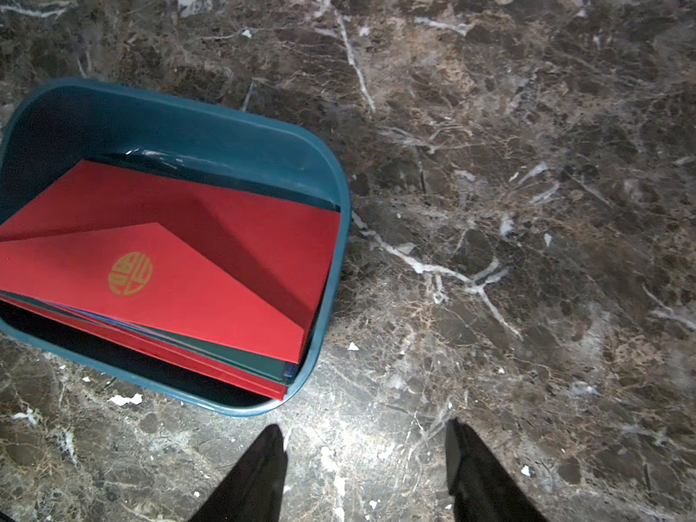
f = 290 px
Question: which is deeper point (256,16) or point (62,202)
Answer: That would be point (256,16).

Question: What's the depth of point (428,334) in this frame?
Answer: It's 22.0 centimetres away.

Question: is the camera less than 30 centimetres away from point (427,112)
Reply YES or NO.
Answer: YES

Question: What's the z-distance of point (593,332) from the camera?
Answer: Around 20.0 centimetres.

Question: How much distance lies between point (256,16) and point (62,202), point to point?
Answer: Best guess: 20.4 centimetres.

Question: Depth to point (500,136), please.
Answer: Estimated at 21.9 centimetres.

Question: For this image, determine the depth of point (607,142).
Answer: Looks like 20.5 centimetres.

